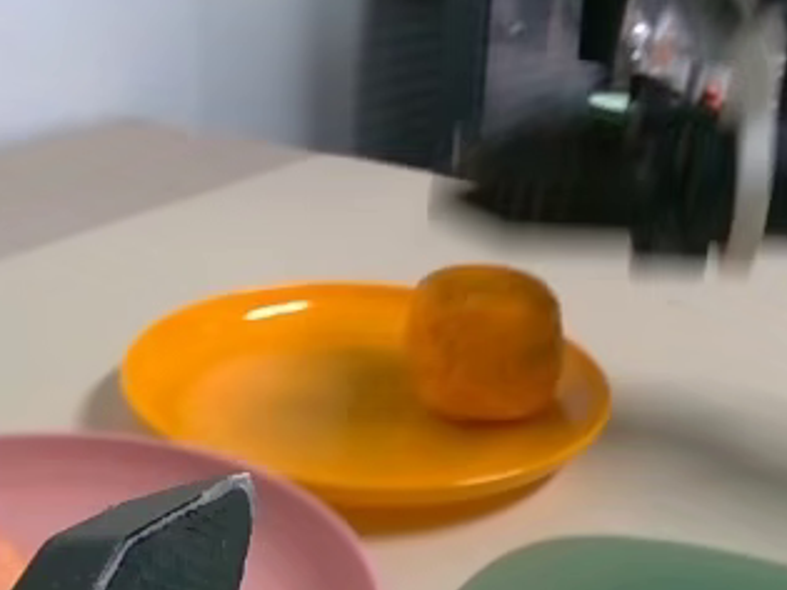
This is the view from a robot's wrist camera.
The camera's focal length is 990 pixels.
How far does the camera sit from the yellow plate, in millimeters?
About 410 millimetres.
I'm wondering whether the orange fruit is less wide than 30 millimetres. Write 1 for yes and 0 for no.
0
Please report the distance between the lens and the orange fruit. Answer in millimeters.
About 382 millimetres.
